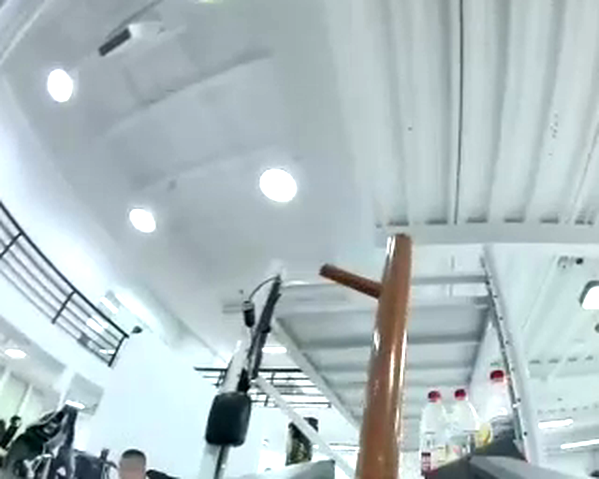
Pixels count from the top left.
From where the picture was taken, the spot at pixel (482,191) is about 4.8 feet away.
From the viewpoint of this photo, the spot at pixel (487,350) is 2.1 feet away.
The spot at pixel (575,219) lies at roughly 4.3 feet from the camera.
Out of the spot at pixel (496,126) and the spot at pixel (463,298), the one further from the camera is the spot at pixel (496,126).
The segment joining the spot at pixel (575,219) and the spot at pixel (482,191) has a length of 2.3 feet.
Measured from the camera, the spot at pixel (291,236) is 7.0 feet away.
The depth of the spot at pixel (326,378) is 3.3 feet.
